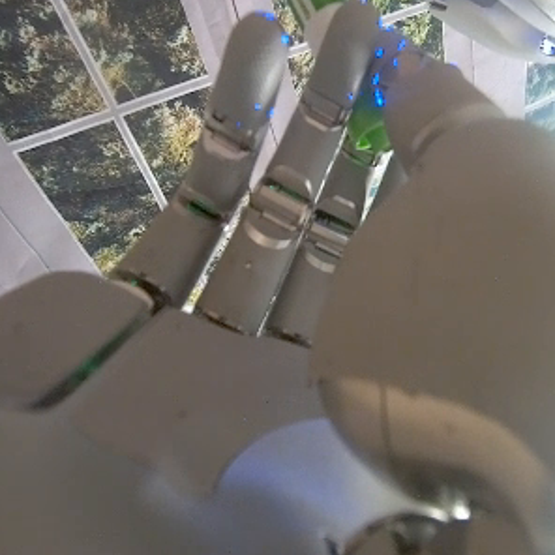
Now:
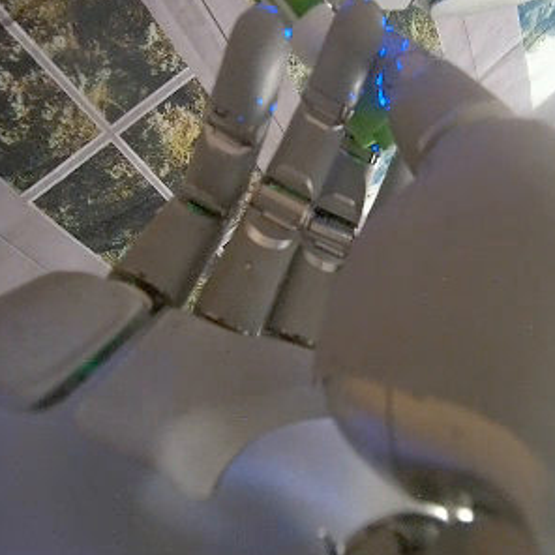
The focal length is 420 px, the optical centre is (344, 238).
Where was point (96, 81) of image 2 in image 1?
[115, 61]
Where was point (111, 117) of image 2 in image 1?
[120, 97]
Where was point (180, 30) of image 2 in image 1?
[210, 40]
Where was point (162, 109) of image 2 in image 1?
[171, 105]
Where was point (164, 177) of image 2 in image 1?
[155, 167]
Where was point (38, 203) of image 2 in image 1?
[23, 156]
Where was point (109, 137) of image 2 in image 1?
[112, 115]
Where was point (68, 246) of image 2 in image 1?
[39, 205]
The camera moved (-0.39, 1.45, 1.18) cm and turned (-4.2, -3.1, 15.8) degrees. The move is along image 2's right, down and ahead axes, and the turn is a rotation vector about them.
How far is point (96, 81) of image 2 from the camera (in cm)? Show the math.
Match in image 1: (115, 61)
Lens distortion: small, but non-square pixels can throw off triangulation
Depth ~ 45.9 cm
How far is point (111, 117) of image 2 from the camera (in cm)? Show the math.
Match in image 1: (120, 97)
Lens distortion: small, but non-square pixels can throw off triangulation
Depth ~ 48.0 cm
